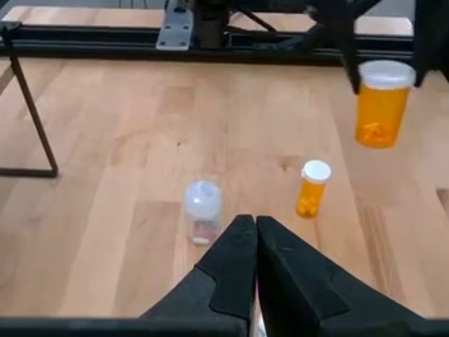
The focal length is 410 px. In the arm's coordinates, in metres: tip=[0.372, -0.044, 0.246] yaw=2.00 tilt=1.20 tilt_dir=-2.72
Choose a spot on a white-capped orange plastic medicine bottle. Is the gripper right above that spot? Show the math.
White-capped orange plastic medicine bottle: pixel (383, 106)
Spot straight below the gripper: below the picture
Error right in the picture ≈ 0.133 m
Error up in the picture ≈ 0.224 m
Picture right, in the arm's axes = (cos(yaw), sin(yaw)) = (cos(2.00), sin(2.00)) = (-0.416, 0.909)
Picture up, in the arm's axes = (-sin(yaw), cos(yaw)) = (-0.909, -0.416)
Move = error right × picture right + error up × picture up = 0.133 × (-0.416, 0.909) + 0.224 × (-0.909, -0.416) = (-0.259, 0.028) m
New position = tip + move = (0.372, -0.044) + (-0.259, 0.028) = (0.113, -0.016) m
Length of the move = √((-0.259)² + 0.028²) = 0.261 m
Lined up (within 0.02 m)? 0.261 ≥ 0.02, so no
